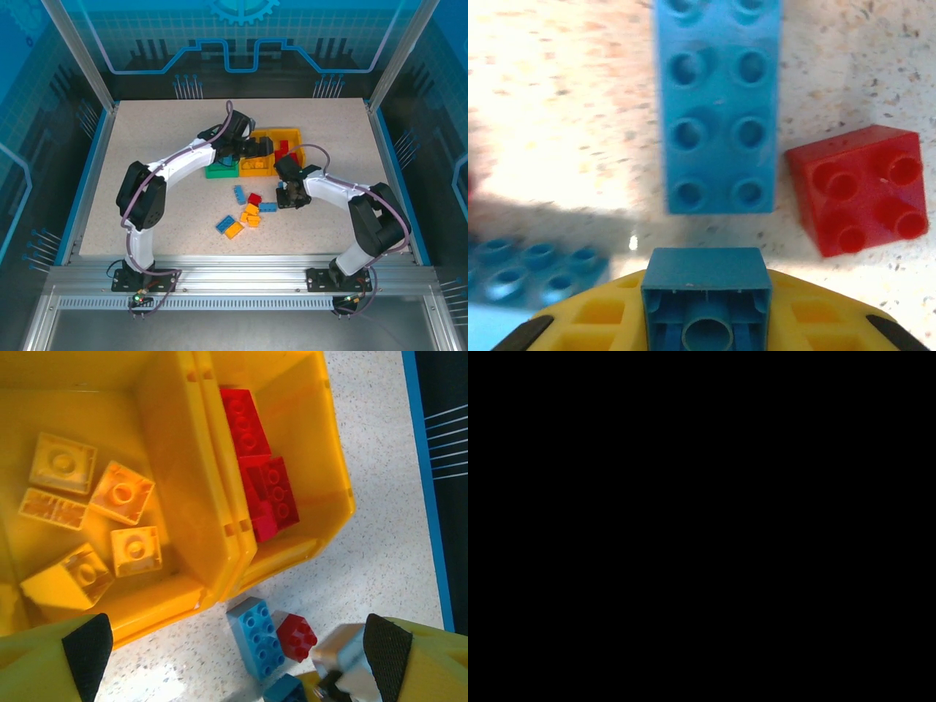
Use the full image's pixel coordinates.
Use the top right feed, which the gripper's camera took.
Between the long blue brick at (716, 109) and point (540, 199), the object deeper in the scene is point (540, 199).
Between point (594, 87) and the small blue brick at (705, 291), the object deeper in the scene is point (594, 87).
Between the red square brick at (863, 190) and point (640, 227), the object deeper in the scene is point (640, 227).
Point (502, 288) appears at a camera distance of 8.3 centimeters.
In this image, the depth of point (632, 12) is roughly 8.7 centimeters.
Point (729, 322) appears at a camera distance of 7.0 centimeters.
